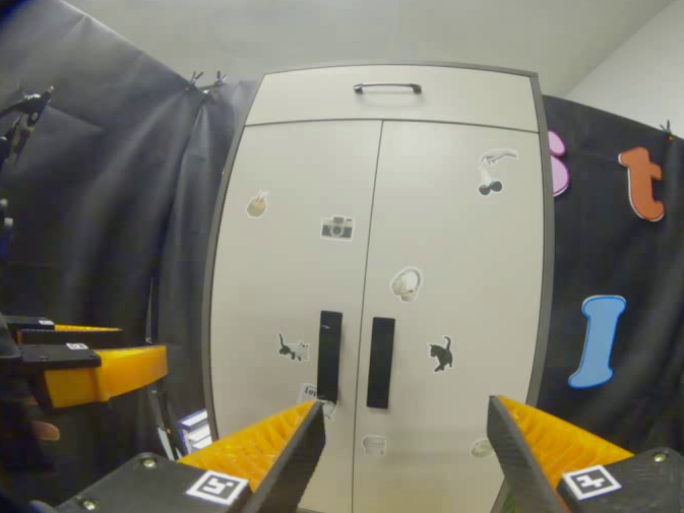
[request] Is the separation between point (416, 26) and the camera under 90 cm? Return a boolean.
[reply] false
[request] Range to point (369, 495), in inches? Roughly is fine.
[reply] approximately 15 in
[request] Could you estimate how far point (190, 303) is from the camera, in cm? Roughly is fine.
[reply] approximately 96 cm
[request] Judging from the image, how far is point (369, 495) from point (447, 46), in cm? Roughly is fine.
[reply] approximately 243 cm
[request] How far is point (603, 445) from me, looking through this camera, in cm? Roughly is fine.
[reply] approximately 7 cm
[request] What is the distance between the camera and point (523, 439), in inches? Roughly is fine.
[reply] approximately 3 in
